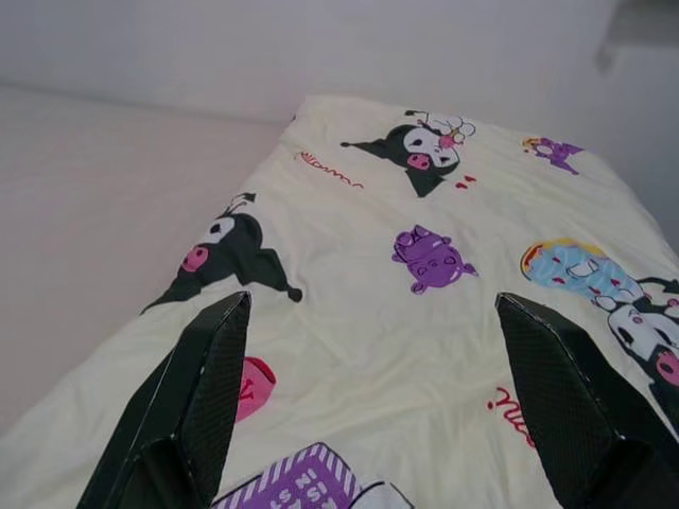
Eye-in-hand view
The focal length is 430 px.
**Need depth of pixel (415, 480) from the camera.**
Around 32.4 centimeters

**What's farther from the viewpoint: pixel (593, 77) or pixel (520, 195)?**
Pixel (593, 77)

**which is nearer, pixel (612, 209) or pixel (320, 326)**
Pixel (320, 326)

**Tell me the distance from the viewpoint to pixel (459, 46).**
Around 82.3 centimeters

